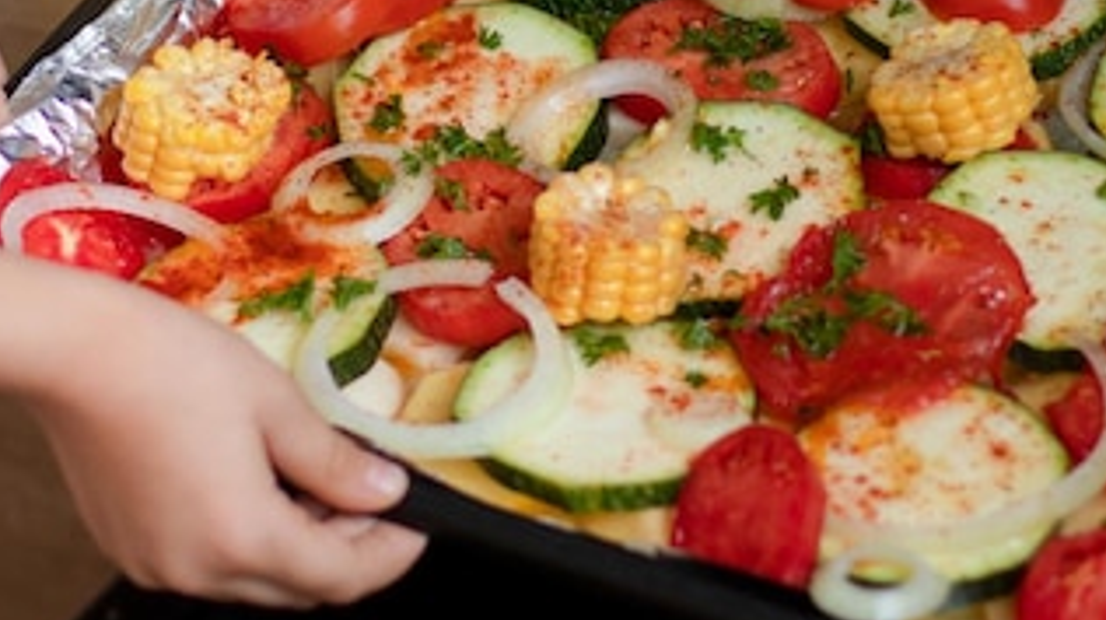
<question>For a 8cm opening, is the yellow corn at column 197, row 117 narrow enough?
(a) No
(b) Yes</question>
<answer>(b) Yes</answer>
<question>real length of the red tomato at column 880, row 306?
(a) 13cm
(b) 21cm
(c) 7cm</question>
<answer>(c) 7cm</answer>
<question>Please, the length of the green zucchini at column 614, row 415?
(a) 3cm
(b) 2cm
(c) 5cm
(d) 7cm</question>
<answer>(d) 7cm</answer>
